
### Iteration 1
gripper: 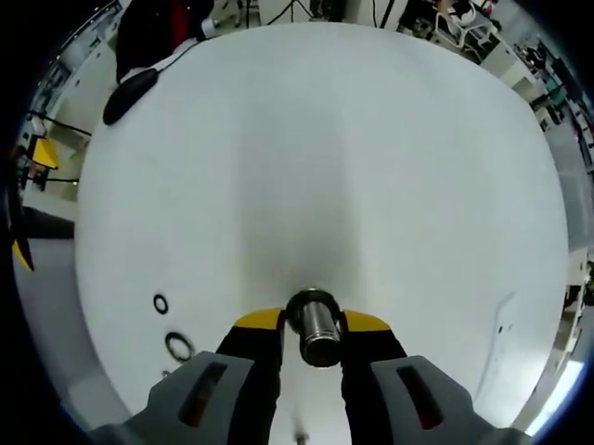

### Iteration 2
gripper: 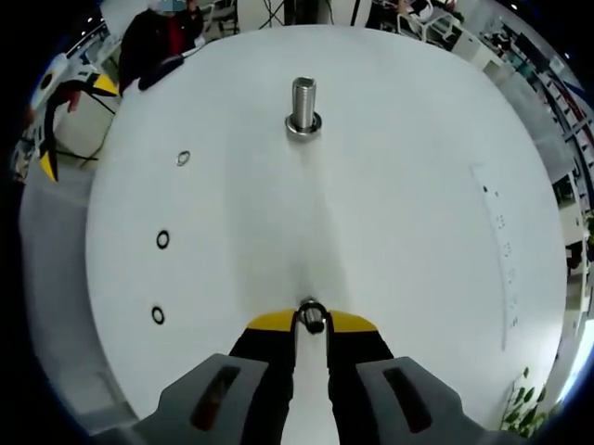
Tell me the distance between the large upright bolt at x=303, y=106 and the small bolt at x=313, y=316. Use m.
0.160 m
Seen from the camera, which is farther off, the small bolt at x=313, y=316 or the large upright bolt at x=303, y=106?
the large upright bolt
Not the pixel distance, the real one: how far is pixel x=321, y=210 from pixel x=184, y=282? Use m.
0.142 m
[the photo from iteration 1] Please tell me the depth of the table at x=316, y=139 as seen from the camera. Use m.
0.149 m
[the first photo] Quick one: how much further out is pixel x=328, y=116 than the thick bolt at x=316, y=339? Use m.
0.080 m
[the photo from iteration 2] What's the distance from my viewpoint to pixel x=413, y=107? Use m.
0.211 m
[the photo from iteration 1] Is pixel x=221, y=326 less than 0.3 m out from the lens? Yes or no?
yes
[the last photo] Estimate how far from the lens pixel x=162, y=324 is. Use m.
0.140 m
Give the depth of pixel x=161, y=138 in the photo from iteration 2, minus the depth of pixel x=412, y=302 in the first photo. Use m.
0.051 m
